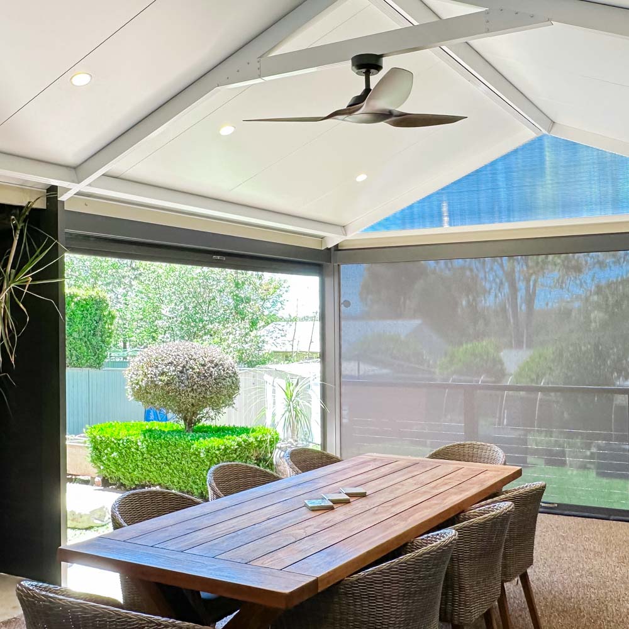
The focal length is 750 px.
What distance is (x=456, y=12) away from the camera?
12.7 ft

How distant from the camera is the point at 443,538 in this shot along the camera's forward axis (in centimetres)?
262

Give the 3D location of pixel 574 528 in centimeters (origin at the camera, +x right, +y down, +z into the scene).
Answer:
(205, 169, 590)

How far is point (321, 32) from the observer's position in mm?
3867

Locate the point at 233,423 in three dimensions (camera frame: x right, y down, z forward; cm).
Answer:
(-71, 95, 656)

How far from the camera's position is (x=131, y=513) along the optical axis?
325cm

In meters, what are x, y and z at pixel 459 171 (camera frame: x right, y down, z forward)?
(1.26, -1.24, 6.48)

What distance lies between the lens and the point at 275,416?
6.81m

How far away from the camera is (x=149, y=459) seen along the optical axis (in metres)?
5.49

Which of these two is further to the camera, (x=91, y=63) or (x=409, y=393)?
(x=409, y=393)

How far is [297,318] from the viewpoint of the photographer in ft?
23.8

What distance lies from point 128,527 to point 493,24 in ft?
8.21

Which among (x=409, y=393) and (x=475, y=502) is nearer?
(x=475, y=502)

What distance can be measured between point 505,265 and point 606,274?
2.83 feet

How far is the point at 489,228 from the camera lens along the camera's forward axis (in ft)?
21.8

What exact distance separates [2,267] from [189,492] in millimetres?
2229

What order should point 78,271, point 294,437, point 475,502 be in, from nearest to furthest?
1. point 475,502
2. point 78,271
3. point 294,437

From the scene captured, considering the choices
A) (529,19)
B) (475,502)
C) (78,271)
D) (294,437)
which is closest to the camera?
(529,19)

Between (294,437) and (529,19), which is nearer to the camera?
(529,19)

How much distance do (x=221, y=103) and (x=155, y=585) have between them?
2605mm

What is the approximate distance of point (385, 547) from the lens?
8.89 feet

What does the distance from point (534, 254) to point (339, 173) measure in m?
2.04

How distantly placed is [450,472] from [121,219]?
2.73 meters
